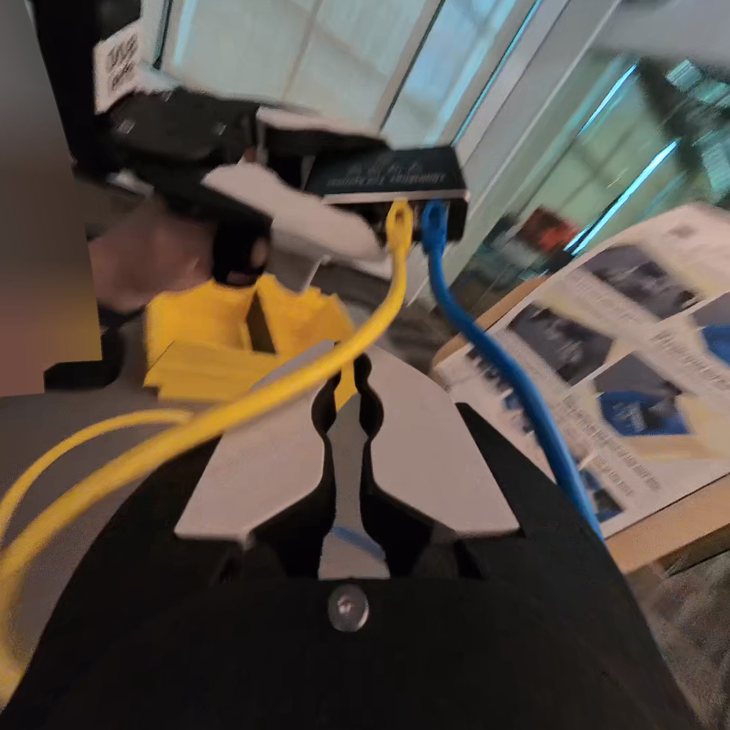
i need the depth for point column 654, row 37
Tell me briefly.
2.40 m or so.
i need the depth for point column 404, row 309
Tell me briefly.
3.55 m or so.
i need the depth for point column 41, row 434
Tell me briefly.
0.32 m or so.
